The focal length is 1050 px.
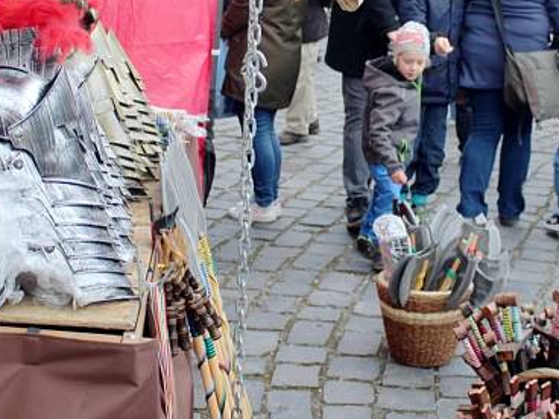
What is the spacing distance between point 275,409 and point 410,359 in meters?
0.60

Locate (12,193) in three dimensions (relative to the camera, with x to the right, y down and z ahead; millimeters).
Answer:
(-516, -32, 2048)

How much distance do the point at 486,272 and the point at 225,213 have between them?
7.02ft

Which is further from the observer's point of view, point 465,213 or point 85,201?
point 465,213

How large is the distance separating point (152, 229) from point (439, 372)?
1.74 metres

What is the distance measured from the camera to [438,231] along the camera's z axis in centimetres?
399

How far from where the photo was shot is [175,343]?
8.23 feet

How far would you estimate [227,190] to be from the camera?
20.7 feet

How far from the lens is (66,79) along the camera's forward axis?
222 cm

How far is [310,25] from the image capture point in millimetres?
6387

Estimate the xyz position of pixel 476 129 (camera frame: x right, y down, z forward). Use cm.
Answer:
(102, -41, 537)

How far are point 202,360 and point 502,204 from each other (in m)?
3.47

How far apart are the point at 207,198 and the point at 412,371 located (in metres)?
2.17

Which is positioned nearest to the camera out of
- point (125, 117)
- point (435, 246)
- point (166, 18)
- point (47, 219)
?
point (47, 219)

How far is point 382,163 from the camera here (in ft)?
15.7

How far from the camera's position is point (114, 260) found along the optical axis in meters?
2.15

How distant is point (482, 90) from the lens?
17.3 feet

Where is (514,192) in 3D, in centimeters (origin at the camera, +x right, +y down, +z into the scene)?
(130, -10, 573)

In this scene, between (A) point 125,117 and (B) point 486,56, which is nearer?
(A) point 125,117

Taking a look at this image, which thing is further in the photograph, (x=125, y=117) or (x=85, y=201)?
(x=125, y=117)

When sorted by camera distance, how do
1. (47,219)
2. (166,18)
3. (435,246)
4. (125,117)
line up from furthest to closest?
(166,18), (435,246), (125,117), (47,219)

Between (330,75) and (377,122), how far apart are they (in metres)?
6.31

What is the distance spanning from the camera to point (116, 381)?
79.4 inches
